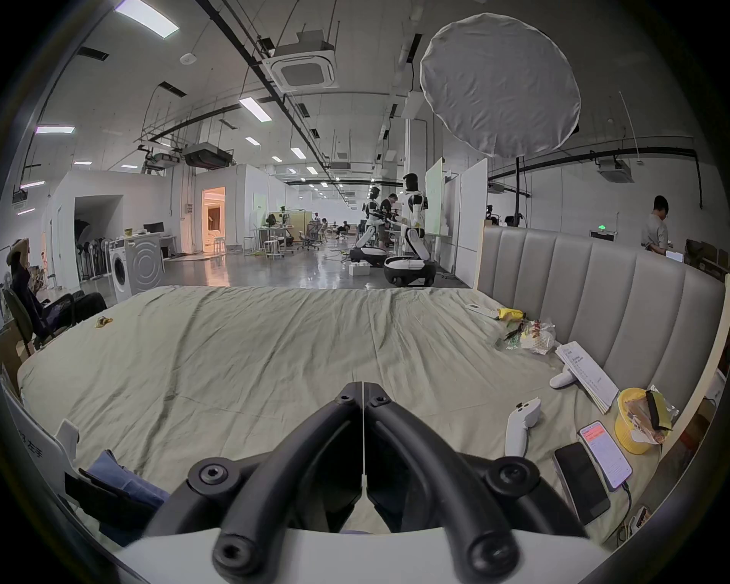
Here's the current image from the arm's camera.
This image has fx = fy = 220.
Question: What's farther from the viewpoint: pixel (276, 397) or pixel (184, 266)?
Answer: pixel (184, 266)

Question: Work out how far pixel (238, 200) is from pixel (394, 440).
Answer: 7.610 metres

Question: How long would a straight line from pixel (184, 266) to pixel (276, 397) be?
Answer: 5.889 metres

